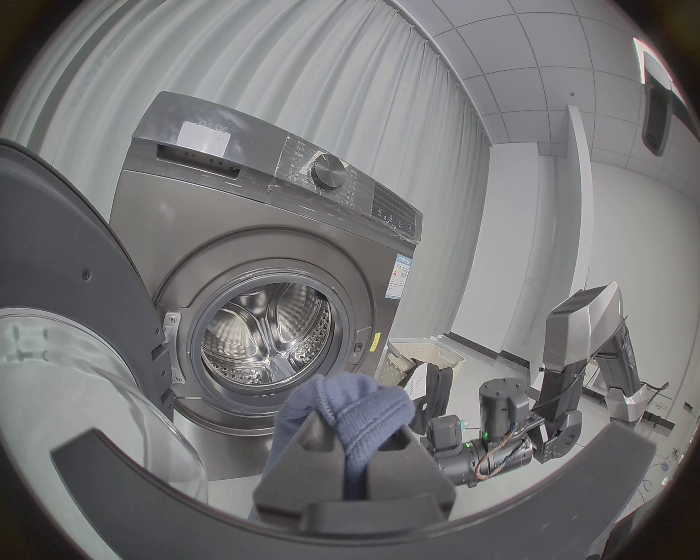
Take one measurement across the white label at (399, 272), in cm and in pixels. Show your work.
Real size ~ 11.2 cm
Edges: (392, 298), (405, 256)
Apparent size = sqrt((405 - 392)**2 + (298 - 256)**2) = 44 px
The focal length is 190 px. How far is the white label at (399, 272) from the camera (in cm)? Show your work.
Distance from the camera = focal length * real size / apparent size = 190 * 11.2 / 44 = 48.4 cm
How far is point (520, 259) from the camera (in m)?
1.750
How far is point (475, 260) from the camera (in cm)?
214.6
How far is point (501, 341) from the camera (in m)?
1.819
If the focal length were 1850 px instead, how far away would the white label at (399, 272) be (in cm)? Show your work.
Distance from the camera = focal length * real size / apparent size = 1850 * 11.2 / 44 = 470.9 cm
